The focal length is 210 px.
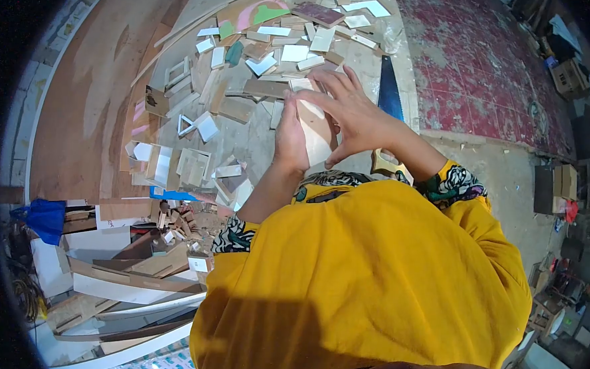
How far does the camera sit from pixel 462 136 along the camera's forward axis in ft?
3.402

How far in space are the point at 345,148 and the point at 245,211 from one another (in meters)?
0.189

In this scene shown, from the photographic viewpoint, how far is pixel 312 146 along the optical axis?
1.005 ft

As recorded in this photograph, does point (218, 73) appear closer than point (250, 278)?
No

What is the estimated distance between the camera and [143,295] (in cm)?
94.9

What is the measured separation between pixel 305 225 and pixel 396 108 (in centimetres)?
49.1

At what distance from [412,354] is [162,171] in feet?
2.836

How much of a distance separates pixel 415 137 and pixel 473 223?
15.7 cm

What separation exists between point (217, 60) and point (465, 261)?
2.790 feet

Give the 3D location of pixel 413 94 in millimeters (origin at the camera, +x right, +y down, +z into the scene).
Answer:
(371, -299, 534)

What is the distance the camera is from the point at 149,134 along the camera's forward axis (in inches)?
27.36

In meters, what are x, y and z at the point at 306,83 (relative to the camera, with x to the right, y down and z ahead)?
(0.014, -0.153, 0.282)

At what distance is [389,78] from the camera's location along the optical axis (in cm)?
54.4

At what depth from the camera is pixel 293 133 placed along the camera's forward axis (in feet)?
0.902

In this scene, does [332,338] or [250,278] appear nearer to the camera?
[332,338]

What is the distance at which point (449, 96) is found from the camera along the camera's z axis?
3.342 feet

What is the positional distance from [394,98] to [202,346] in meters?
0.710

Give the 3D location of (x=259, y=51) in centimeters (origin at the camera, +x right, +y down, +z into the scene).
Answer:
(-13.4, -46.4, 59.7)

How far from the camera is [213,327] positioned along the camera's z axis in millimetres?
170

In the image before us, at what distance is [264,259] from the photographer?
233mm

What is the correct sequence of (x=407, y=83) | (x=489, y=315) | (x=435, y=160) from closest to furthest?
(x=489, y=315)
(x=435, y=160)
(x=407, y=83)

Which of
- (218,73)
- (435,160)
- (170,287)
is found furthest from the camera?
(170,287)
